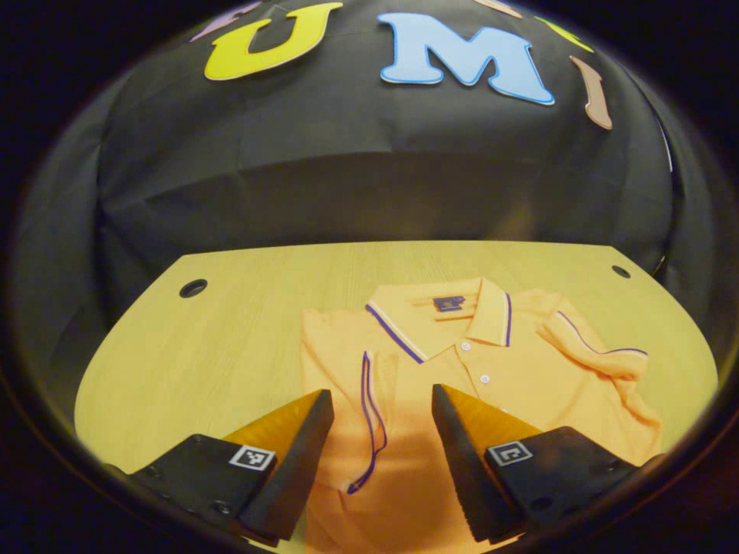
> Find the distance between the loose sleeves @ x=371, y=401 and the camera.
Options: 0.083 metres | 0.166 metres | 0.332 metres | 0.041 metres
0.166 metres
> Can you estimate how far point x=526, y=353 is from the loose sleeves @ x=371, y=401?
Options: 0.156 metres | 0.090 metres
0.156 metres
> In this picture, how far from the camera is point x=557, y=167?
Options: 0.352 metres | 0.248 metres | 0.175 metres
0.352 metres
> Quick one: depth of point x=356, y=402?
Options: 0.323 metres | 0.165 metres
0.165 metres
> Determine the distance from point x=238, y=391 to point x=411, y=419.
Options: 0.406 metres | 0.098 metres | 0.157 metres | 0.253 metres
0.157 metres
